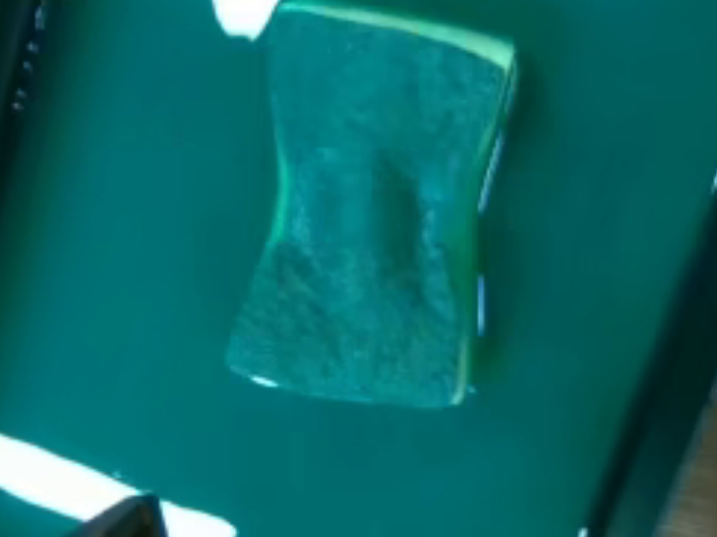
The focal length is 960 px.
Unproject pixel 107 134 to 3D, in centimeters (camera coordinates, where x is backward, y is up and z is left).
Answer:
(-25.6, 3.4, 6.1)

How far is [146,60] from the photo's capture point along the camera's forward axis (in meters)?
0.25

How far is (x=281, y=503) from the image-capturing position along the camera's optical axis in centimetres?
27.3

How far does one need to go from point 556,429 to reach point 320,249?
0.08 meters

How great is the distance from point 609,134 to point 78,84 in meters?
0.13

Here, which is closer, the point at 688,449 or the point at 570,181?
the point at 688,449

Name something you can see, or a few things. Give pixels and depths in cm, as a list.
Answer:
- dark green tray (621, 28): 22.7 cm
- sponge (379, 205): 22.4 cm

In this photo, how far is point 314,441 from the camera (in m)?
0.27

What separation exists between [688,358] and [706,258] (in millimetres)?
26

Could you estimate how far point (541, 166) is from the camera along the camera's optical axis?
23.9 cm

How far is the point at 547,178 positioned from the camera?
24.0cm

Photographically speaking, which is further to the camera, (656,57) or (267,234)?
(267,234)

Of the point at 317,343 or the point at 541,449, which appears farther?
the point at 541,449

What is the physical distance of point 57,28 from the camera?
251 mm

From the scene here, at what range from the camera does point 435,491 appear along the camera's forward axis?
0.27 metres

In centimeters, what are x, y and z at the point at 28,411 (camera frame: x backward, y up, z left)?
(-27.7, -3.7, 8.4)

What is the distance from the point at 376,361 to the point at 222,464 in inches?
2.61

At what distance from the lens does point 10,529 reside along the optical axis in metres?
0.29
